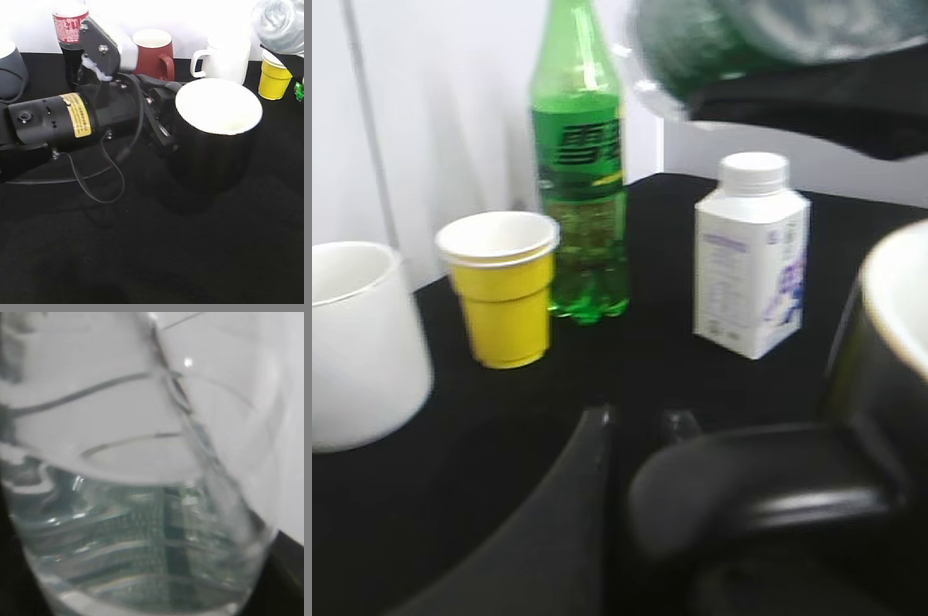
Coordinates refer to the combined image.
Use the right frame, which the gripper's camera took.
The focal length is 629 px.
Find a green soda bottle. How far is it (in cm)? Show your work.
Position in the image: (576, 167)
Opposite edges: (536, 165), (621, 159)
Span in the image = sqrt((621 - 536)**2 + (165 - 159)**2) = 85 px
Physical span ~ 5.6 cm
Distance from the camera = focal length * physical span / span in the image = 629 * 5.6 / 85 = 41.4 cm
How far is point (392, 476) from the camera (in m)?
0.32
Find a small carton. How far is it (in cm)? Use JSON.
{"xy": [751, 263], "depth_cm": 38.3}
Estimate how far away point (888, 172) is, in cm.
66.9
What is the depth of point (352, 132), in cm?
43.7
